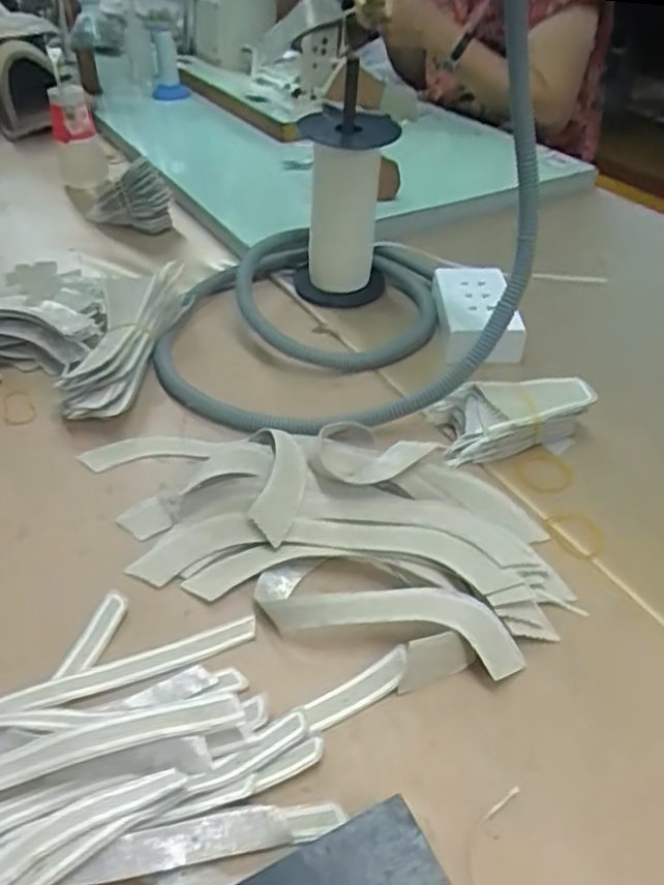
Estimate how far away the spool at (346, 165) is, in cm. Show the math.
Endpoints: (351, 53), (345, 308)
True size ≈ 25.9 cm
Size in pixels = sqrt((351 - 345)^2 + (308 - 53)^2) = 255 px
Focal length ≈ 700 px
Depth = focal length * true size / size in pixels = 700 * 25.9 / 255 = 71.1 cm
